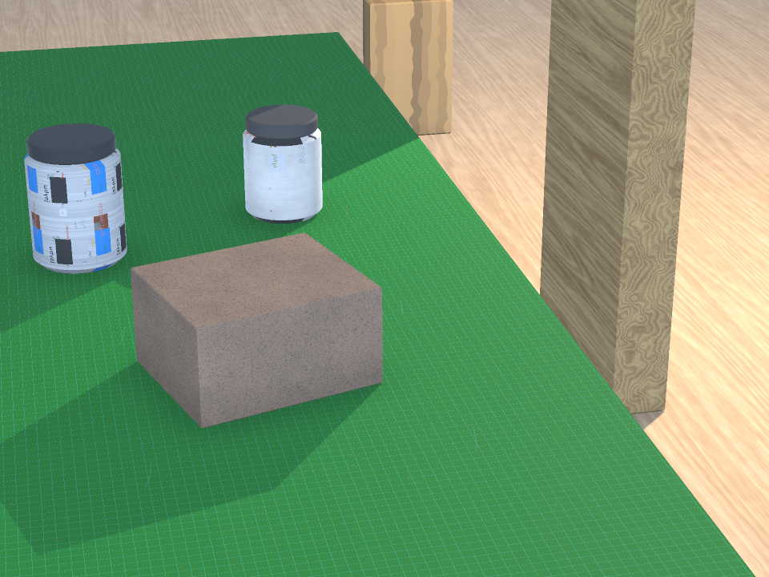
Tell me if the jar at pixel (x=75, y=198) is nearer to the camera than 3 m.
Yes.
Tell me if the box at pixel (x=256, y=328) is nearer to the camera than 2 m.
Yes.
Tell me if the surface at (x=258, y=350) is nearer to the camera than 1.7 m.
Yes.
